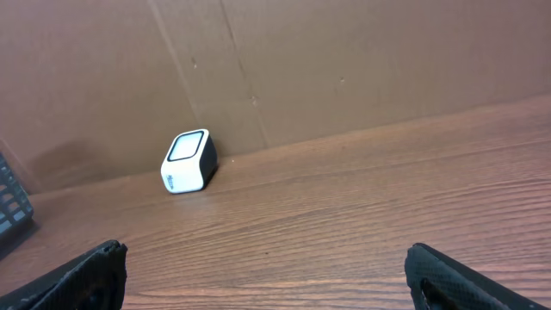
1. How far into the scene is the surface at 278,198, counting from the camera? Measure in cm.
46.0 cm
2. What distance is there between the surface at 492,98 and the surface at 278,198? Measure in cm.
46.5 cm
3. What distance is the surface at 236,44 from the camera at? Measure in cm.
56.8 cm
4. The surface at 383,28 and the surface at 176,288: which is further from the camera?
the surface at 383,28
